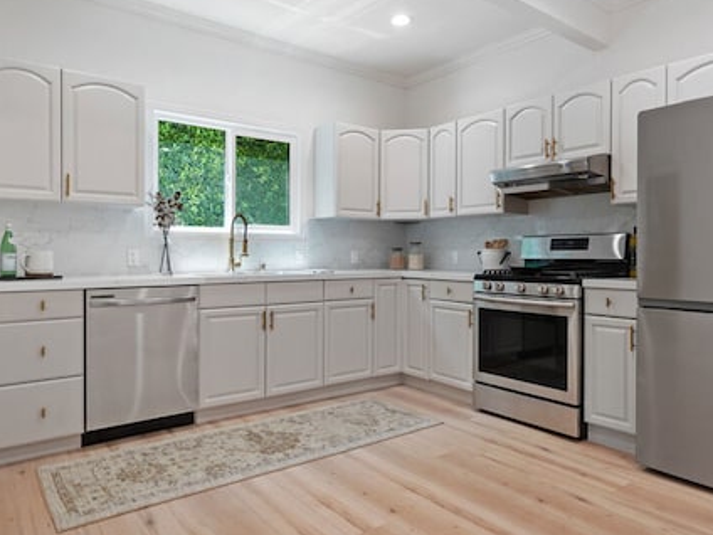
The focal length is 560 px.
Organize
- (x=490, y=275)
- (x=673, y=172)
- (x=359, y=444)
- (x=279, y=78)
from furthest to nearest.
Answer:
(x=279, y=78) → (x=490, y=275) → (x=359, y=444) → (x=673, y=172)

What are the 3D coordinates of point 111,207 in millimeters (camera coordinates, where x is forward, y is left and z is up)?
(3639, 1608, 395)

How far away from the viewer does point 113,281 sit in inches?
122

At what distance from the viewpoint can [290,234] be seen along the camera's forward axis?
4613 millimetres

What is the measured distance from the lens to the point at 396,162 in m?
4.75

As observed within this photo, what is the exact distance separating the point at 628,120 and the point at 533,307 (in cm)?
125

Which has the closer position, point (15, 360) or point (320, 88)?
point (15, 360)

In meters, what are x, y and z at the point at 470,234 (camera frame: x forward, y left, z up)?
(4.74, -0.96, 0.28)

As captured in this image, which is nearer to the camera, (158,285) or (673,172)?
(673,172)

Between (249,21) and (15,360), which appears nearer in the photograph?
(15,360)

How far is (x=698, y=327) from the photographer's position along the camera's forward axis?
2616 mm

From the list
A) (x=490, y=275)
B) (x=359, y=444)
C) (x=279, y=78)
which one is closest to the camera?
(x=359, y=444)

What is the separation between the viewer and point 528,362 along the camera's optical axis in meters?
3.54

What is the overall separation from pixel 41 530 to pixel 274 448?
3.96 ft

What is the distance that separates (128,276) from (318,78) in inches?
93.7

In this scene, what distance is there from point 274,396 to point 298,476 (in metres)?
1.14

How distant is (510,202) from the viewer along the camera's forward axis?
13.5ft

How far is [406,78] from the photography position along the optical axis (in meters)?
5.34

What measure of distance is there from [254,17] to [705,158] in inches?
119

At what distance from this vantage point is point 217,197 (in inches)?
168

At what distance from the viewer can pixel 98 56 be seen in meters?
3.63

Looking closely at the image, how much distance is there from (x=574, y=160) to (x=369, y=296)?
5.75 feet

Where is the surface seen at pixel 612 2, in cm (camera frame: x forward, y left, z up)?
(368, -170, 176)
